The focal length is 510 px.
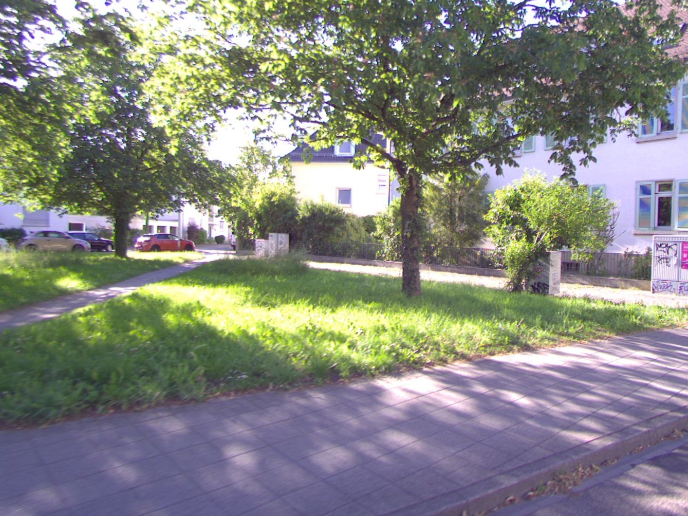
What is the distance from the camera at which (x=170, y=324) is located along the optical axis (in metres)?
6.83

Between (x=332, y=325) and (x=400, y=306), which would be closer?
(x=332, y=325)

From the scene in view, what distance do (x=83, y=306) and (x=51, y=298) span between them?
77.2 inches

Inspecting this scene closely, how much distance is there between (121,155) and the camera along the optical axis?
75.8 feet

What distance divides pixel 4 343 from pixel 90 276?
32.9 ft

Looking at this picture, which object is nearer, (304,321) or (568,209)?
(304,321)

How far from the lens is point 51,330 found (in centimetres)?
628

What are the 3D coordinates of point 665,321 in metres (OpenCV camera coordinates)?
(5.46, 1.05, 8.29)

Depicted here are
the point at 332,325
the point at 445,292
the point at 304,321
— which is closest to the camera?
the point at 332,325

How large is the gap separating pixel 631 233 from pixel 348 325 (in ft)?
52.0

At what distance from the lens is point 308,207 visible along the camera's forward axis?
28.5 m

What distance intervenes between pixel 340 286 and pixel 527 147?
13259mm

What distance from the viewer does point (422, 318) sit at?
7.09 m

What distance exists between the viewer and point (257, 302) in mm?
10280

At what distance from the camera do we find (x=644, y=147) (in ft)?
59.1

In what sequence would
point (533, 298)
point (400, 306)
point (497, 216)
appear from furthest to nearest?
point (497, 216) → point (533, 298) → point (400, 306)

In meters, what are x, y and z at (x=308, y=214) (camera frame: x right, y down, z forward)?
(-1.91, -2.33, 28.37)

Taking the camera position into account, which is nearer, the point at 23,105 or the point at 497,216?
the point at 23,105

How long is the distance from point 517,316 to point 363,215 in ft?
104

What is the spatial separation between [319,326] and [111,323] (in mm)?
2718

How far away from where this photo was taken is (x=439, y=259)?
21855mm

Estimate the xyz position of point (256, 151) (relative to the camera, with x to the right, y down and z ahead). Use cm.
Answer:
(-632, -752, 3783)

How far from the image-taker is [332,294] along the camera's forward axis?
10.9m
